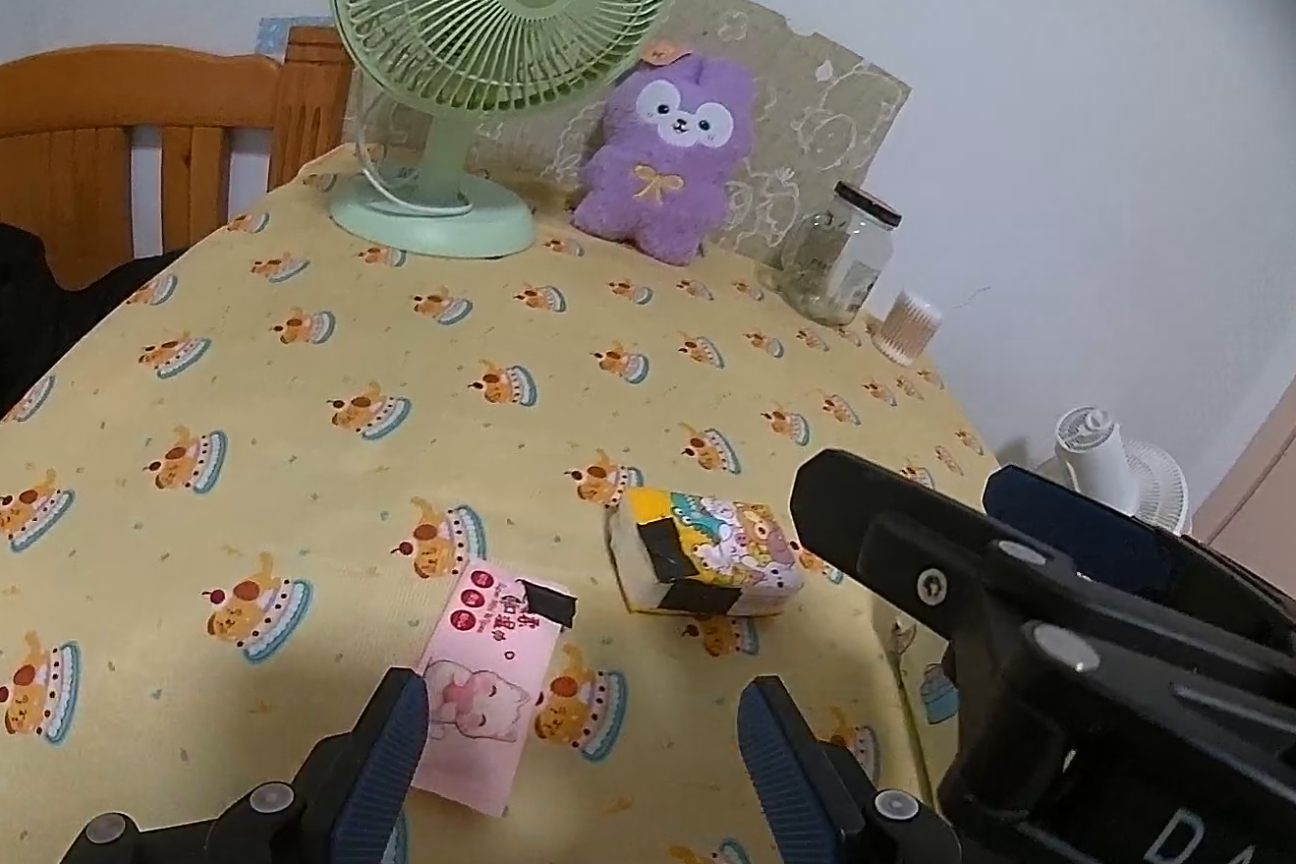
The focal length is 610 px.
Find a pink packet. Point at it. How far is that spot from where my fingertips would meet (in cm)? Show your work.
Where the fingertips would meet: pixel (577, 681), depth ≈ 13.1 cm
Pink packet: pixel (481, 663), depth ≈ 19.1 cm
Ahead = object depth - fingertip depth = 19.1 - 13.1 = 6.0 cm
Right of the fingertips ≈ -3.1 cm
Down from the fingertips ≈ 1.0 cm
Total distance = sqrt(ahead^2 + right^2 + down^2) = sqrt(6.0^2 + (-3.1)^2 + 1.0^2) = 6.8 cm
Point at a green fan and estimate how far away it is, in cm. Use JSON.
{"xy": [465, 25], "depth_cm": 24.5}
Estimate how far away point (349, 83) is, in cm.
47.1
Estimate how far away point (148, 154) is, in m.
0.495
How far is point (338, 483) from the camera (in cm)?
23.4
